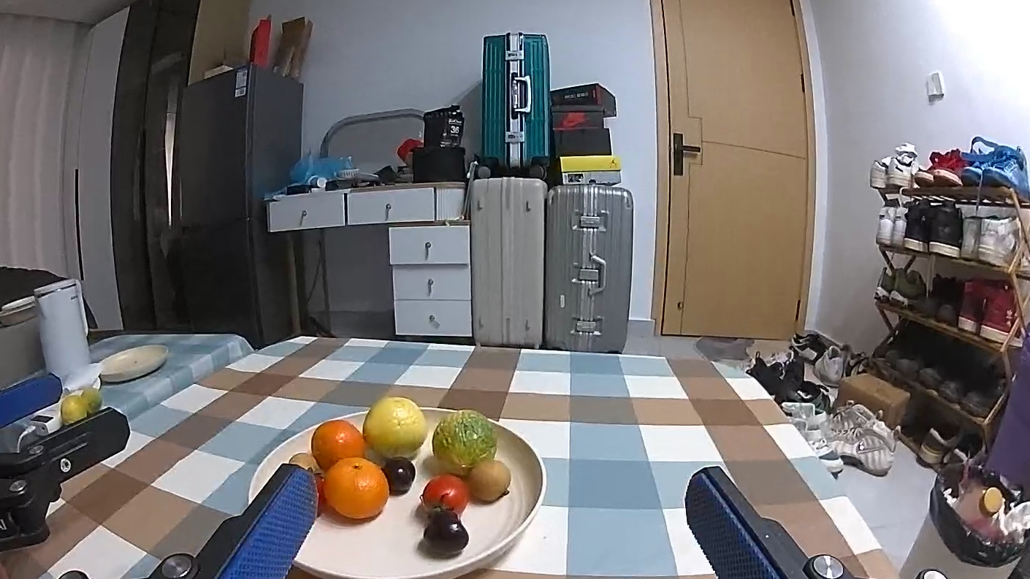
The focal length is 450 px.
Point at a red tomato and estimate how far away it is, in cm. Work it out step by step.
Pixel: (445, 489)
Opposite edges: (423, 490), (469, 496)
Span in pixels = √((469 − 423)² + (496 − 490)²) = 46 px
Real span ≈ 2.8 cm
Depth = focal length × real span ÷ span in pixels = 450 × 2.8 ÷ 46 = 27.4 cm
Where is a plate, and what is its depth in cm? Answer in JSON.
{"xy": [380, 552], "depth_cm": 23.9}
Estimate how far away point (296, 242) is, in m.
2.17
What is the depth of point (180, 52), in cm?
167.8
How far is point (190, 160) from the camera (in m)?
1.82
